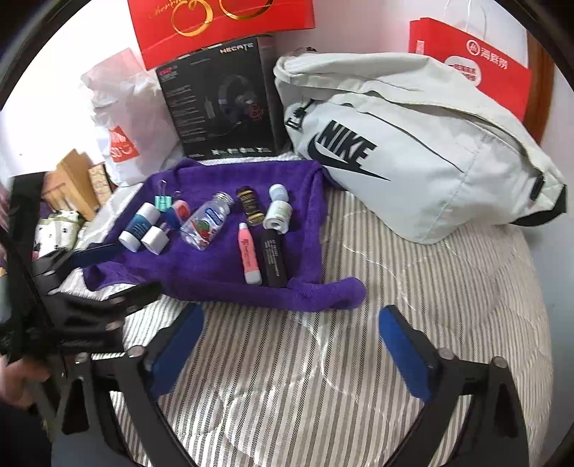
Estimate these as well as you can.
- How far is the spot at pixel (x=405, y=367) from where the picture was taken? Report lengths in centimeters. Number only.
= 7.7
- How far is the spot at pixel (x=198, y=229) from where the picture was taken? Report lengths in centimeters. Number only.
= 25.6
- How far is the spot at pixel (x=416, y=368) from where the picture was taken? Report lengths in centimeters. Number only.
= 6.9
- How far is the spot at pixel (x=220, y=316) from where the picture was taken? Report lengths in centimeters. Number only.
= 21.7
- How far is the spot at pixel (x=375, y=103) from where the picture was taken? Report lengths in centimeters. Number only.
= 20.9
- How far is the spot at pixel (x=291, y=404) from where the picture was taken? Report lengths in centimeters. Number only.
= 15.7
